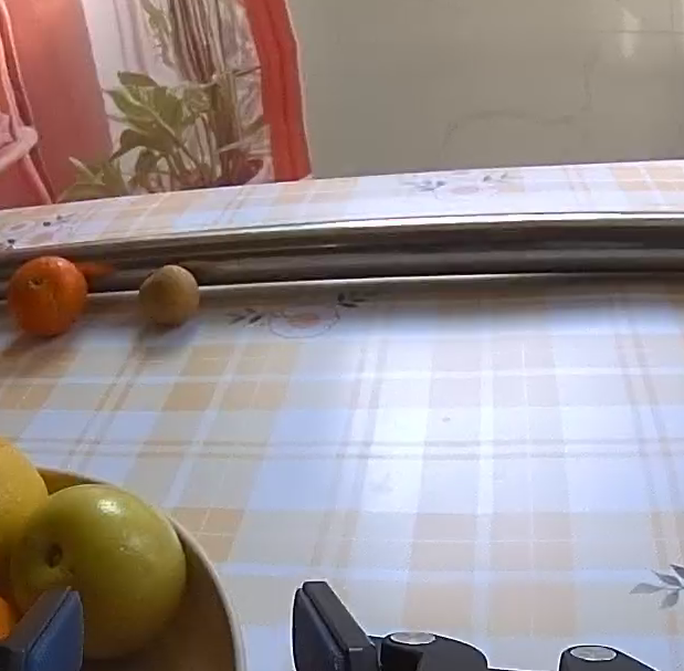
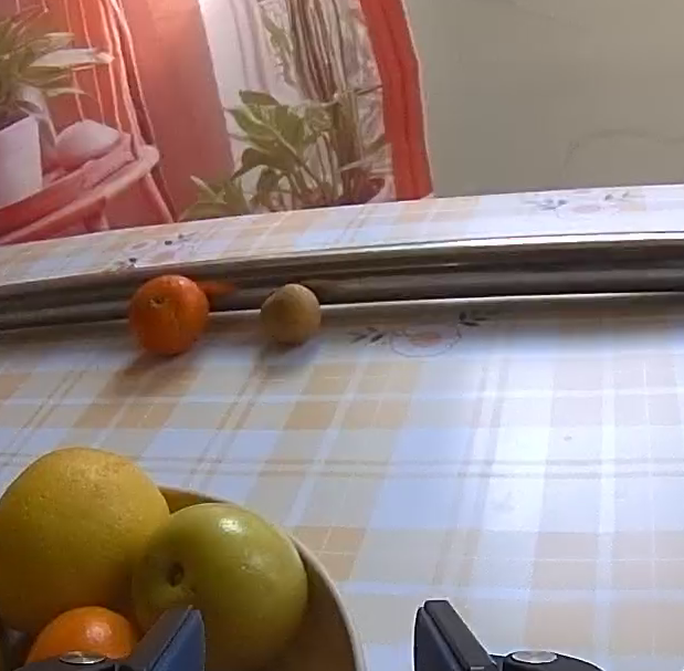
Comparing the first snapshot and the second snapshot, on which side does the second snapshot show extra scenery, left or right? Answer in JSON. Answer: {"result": "left"}
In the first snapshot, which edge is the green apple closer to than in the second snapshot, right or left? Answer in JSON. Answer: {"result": "left"}
